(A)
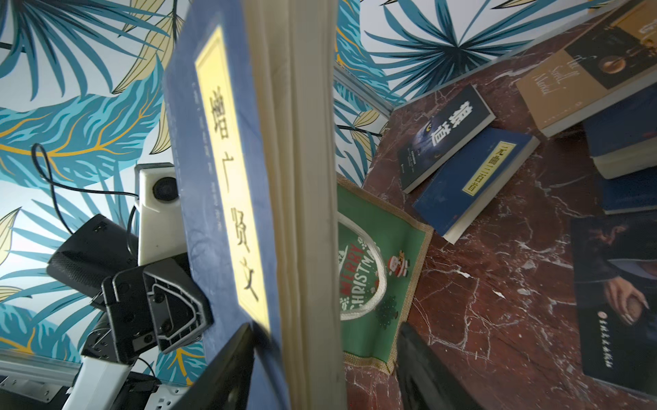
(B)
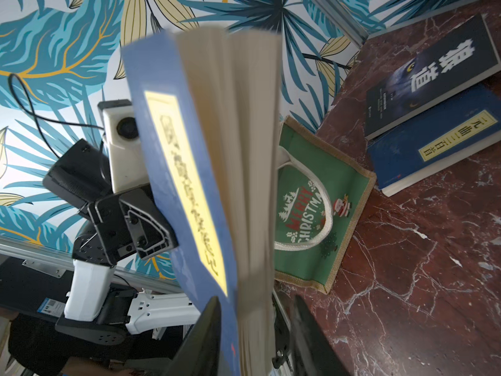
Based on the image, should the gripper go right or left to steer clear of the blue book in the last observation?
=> left
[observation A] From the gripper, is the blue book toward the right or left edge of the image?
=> right
